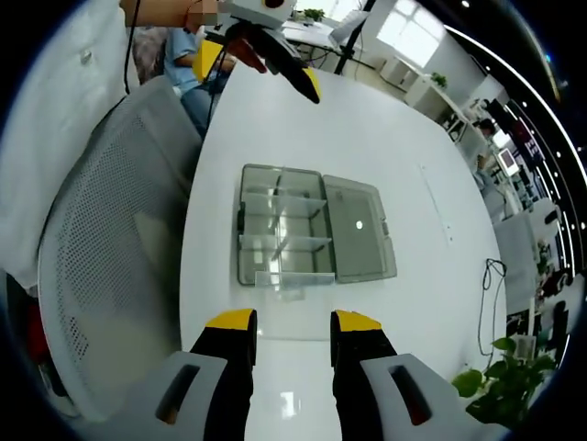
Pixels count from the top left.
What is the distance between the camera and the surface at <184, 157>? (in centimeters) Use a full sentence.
The surface at <184, 157> is at a depth of 27.8 centimetres.

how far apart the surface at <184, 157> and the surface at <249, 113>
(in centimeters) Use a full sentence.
Measured in 3D, the distance from the surface at <184, 157> to the surface at <249, 113> is 18.2 centimetres.

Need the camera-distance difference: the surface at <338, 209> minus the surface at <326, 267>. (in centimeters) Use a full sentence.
From the camera, the surface at <338, 209> is more distant than the surface at <326, 267> by 4.9 centimetres.

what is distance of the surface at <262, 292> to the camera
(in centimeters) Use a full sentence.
From the viewpoint of this photo, the surface at <262, 292> is 23.7 centimetres away.

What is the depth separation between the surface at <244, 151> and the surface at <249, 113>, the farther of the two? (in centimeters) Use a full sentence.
Behind the surface at <244, 151>, at a greater camera distance, sits the surface at <249, 113>, by 4.9 centimetres.

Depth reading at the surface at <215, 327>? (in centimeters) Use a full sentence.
In camera coordinates, the surface at <215, 327> has a depth of 7.7 centimetres.

